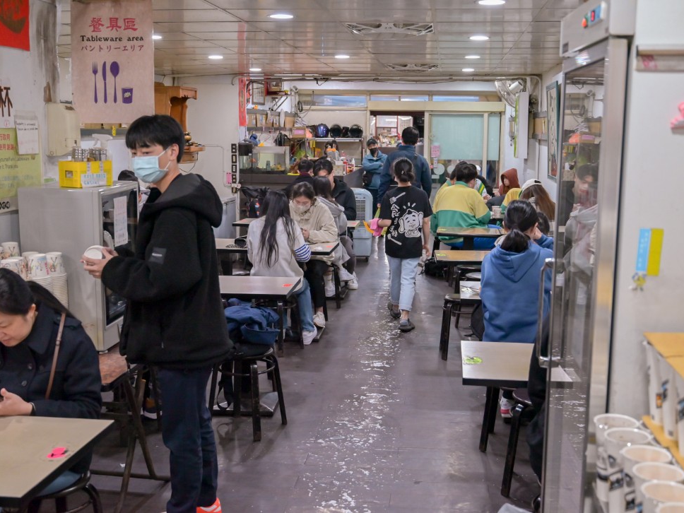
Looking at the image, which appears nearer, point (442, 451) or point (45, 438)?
point (45, 438)

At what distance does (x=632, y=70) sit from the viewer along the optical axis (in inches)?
73.7

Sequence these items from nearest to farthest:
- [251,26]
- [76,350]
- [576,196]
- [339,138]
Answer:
[576,196] < [76,350] < [251,26] < [339,138]

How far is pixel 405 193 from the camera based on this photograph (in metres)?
6.62

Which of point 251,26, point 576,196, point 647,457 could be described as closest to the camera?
point 647,457

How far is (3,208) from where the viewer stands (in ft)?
12.2

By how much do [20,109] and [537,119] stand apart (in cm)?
889

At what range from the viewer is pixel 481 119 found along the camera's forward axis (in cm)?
1540

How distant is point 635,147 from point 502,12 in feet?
13.2

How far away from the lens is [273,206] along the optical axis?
5.70m

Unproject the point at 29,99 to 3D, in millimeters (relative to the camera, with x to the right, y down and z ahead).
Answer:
(-1633, -817, 3914)

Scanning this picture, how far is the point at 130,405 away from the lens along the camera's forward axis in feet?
11.6

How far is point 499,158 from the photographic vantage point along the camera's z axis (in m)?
15.5

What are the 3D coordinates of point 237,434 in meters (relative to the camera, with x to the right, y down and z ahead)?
(-0.63, 1.06, 4.47)

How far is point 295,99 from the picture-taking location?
1596 centimetres

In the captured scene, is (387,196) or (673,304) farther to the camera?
(387,196)

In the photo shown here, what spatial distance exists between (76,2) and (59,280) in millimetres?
1657

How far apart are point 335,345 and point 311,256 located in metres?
0.85

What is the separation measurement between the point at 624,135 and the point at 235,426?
330 cm

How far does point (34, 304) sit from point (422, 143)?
45.2ft

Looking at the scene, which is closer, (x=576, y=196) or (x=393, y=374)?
(x=576, y=196)

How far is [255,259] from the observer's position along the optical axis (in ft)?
19.1

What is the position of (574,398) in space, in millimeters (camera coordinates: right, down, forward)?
(684, 416, 2187)
